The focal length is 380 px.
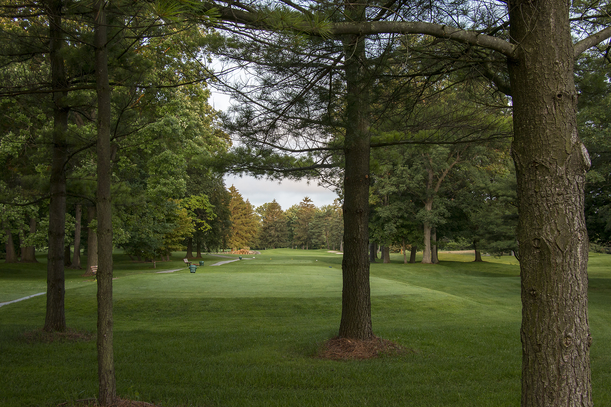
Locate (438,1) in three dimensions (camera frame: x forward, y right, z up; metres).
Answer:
(3.94, 1.39, 2.11)

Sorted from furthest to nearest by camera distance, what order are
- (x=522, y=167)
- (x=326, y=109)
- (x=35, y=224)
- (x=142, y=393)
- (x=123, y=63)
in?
(x=35, y=224)
(x=123, y=63)
(x=326, y=109)
(x=142, y=393)
(x=522, y=167)

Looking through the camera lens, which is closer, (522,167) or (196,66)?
(522,167)

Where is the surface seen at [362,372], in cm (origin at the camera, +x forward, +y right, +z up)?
(500, 76, -224)

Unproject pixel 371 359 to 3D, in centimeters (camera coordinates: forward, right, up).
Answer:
(572, 100, -237)

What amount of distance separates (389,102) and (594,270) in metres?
30.4

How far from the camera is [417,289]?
15.9m

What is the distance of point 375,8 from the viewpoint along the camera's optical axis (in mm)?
4074

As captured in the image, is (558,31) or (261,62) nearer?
(558,31)

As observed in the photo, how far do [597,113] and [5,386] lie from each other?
56.4 feet

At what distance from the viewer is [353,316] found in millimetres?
6312

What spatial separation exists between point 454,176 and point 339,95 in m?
25.7

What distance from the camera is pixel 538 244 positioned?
105 inches

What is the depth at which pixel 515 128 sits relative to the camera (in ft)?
9.43

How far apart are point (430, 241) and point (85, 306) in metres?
24.6

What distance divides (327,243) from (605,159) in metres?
63.3

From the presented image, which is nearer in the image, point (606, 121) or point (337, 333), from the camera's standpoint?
point (337, 333)

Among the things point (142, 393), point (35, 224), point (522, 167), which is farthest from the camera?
point (35, 224)

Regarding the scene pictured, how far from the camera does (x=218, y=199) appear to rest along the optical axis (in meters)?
34.9

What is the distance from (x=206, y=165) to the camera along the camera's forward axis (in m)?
7.55

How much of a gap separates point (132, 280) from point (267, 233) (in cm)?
6081

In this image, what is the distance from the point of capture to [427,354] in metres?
6.12

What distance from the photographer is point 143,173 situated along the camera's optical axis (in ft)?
69.7
